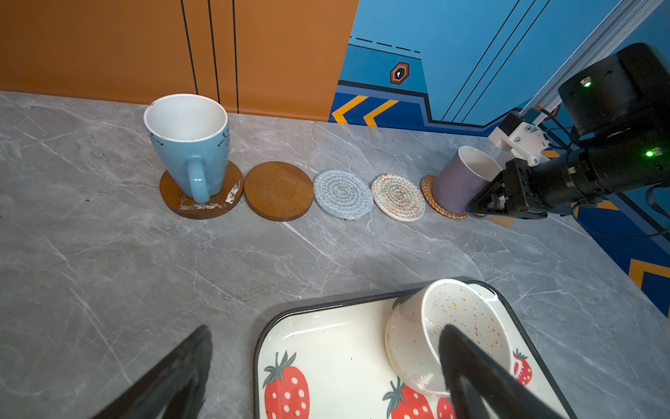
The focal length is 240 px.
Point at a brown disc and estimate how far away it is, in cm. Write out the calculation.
Pixel: (277, 185)
Opposite edges: (244, 191), (313, 191)
Span in pixels = 313 - 244 = 69 px
Real span ≈ 10.7 cm
Distance = focal length × real span / span in pixels = 240 × 10.7 / 69 = 37.2 cm
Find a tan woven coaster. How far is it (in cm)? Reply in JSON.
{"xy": [426, 182], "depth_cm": 48.1}
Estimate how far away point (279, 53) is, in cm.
43.6
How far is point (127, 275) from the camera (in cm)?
26.1
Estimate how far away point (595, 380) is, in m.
0.324
